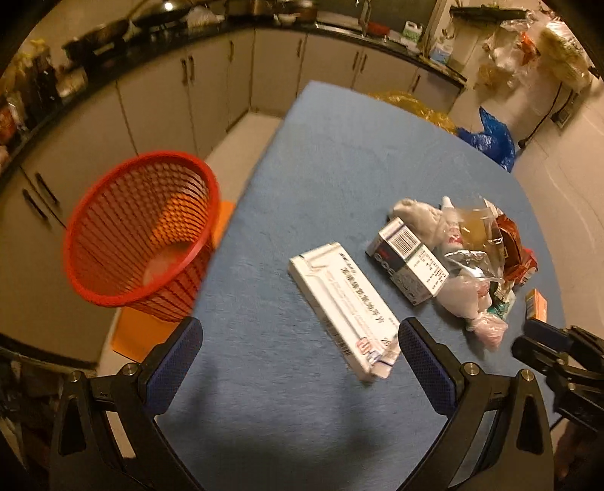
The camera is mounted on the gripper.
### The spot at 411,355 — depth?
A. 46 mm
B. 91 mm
B

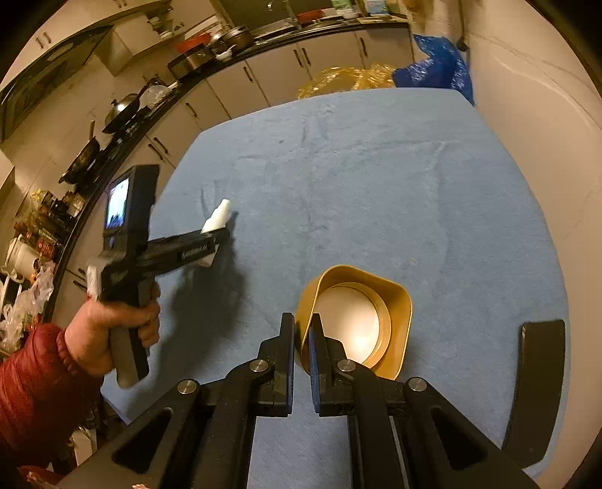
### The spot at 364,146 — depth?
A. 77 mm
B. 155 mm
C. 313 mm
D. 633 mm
C

